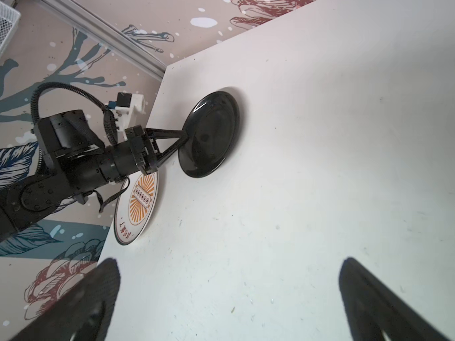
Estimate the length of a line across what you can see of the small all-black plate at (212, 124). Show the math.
True size ~ 15.2 cm
Edge pixels: (188, 175), (229, 93)
Size in pixels = sqrt((229 - 188)**2 + (175 - 93)**2) = 92 px
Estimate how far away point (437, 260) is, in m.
0.17
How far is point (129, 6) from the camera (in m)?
0.51
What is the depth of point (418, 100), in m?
0.21
